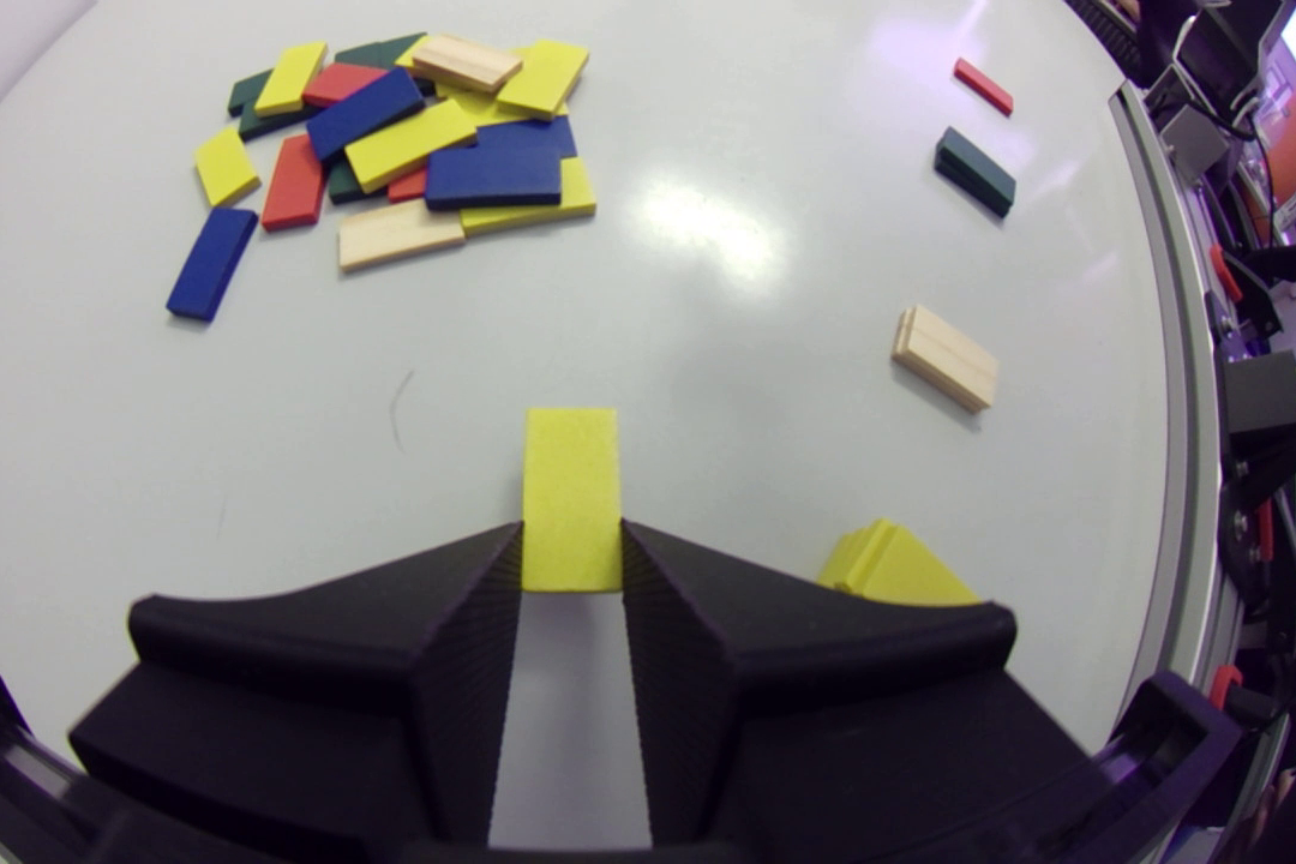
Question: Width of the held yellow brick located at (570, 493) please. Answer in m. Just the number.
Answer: 0.024

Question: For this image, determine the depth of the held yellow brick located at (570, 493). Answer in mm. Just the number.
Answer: 132

